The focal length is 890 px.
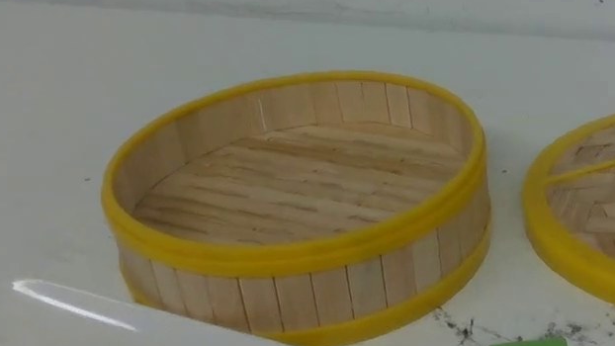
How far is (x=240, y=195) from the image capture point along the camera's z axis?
566mm

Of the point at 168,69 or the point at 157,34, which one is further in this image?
the point at 157,34

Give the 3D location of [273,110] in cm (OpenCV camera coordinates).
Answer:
(-2.3, -4.3, 62.8)

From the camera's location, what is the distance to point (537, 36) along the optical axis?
793 millimetres

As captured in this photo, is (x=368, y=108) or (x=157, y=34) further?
(x=157, y=34)

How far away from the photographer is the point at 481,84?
72.5 centimetres

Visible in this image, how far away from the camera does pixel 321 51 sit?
0.839 metres

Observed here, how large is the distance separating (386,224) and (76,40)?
603mm

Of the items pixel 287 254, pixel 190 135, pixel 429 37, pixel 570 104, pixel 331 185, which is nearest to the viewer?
pixel 287 254

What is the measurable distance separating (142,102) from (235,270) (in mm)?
379

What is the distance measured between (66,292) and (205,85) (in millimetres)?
330

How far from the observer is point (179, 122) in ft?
1.960

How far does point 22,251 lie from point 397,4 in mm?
429

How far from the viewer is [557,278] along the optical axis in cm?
48.3

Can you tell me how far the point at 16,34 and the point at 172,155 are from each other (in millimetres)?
479

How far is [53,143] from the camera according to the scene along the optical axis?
29.25 inches

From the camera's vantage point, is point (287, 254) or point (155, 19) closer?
point (287, 254)

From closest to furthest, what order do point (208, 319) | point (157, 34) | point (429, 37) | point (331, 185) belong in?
point (208, 319) → point (331, 185) → point (429, 37) → point (157, 34)

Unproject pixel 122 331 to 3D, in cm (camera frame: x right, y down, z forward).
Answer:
(-9.7, 8.4, 48.9)

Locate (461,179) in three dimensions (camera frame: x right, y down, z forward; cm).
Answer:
(8.1, 0.3, 46.6)

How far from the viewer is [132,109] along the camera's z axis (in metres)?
0.782

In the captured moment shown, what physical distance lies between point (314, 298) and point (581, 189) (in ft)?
0.586

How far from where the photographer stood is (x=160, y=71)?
0.848 metres
